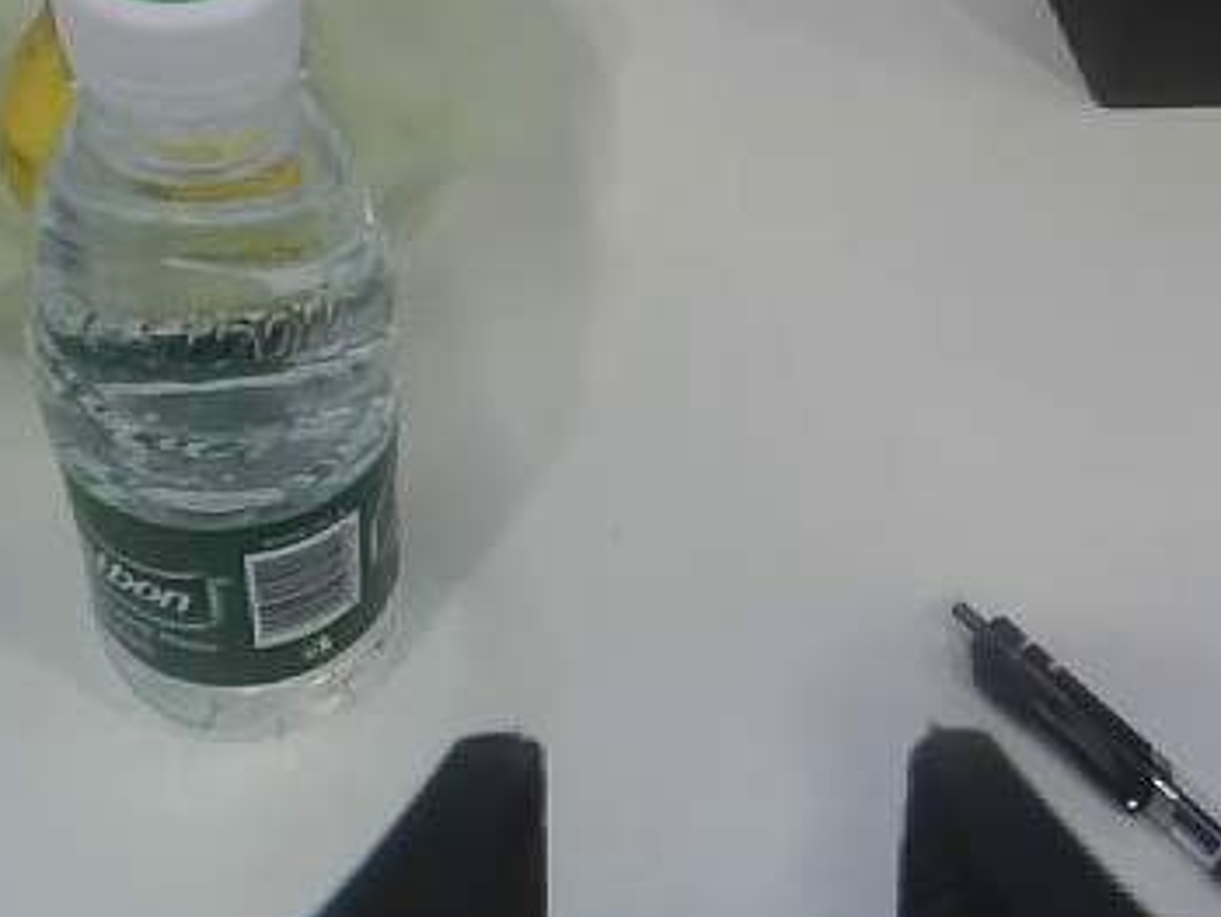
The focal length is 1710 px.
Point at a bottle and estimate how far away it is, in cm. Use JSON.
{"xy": [214, 280], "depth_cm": 25.3}
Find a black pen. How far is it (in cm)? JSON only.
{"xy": [1013, 671], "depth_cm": 37.3}
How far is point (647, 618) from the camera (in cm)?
37.9
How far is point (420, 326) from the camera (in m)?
0.424
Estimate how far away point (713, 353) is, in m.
0.430
